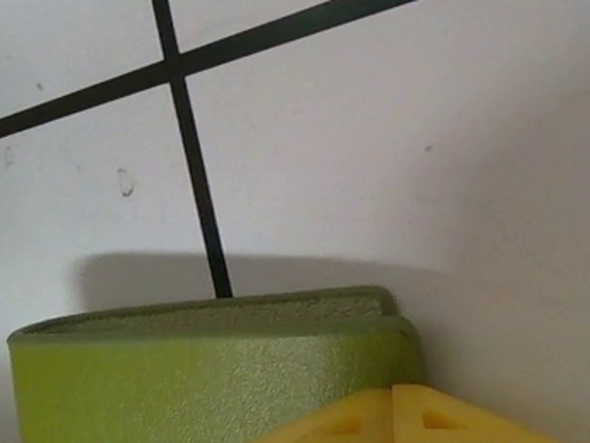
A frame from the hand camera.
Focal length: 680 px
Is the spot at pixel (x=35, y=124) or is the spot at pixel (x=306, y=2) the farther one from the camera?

The spot at pixel (x=35, y=124)

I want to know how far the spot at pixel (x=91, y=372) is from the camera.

Approximately 11.8cm

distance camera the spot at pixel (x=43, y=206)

Approximately 14.6cm

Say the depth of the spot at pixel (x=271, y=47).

Approximately 10.6cm

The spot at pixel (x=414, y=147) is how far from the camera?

Approximately 9.5cm

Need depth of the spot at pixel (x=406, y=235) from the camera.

Approximately 9.8cm

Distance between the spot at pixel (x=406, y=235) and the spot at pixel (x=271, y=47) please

Approximately 3.6cm

